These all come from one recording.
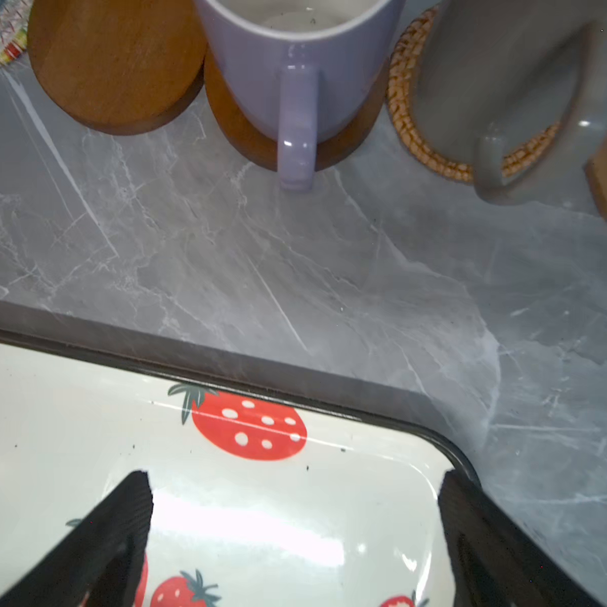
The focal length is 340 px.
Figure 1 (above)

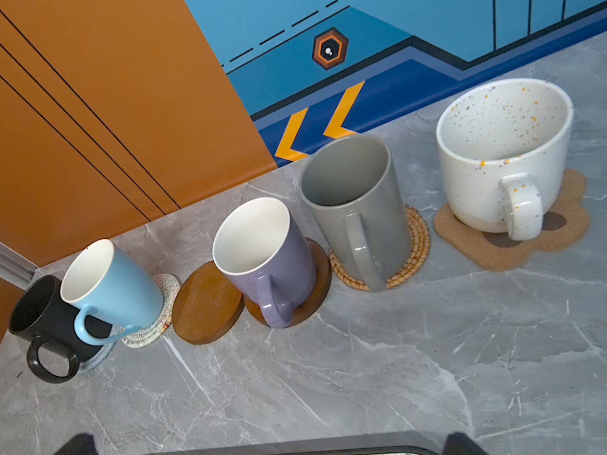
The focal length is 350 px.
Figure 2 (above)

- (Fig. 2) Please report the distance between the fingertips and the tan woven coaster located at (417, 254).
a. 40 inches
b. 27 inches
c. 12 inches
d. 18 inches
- c. 12 inches
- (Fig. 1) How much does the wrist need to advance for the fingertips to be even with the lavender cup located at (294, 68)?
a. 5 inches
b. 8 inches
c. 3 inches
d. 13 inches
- c. 3 inches
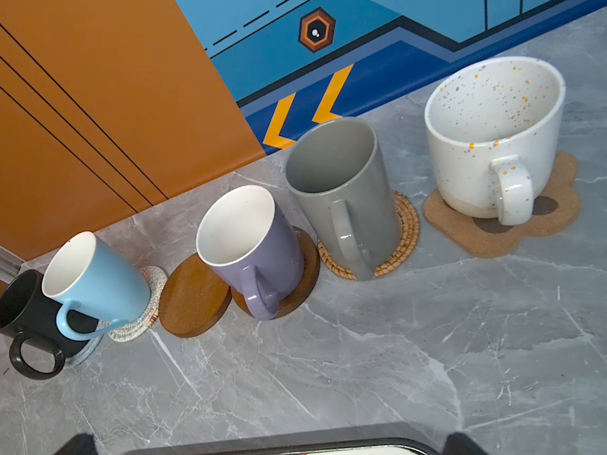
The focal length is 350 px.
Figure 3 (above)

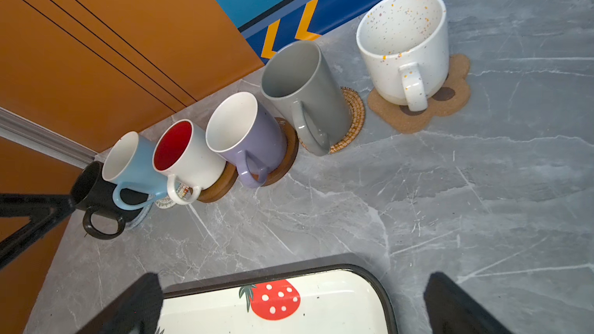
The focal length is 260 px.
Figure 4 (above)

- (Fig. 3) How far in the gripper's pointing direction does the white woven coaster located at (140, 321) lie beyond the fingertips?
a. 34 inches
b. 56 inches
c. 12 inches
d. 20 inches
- c. 12 inches
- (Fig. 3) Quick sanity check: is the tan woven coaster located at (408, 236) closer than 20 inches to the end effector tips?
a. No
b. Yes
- b. Yes
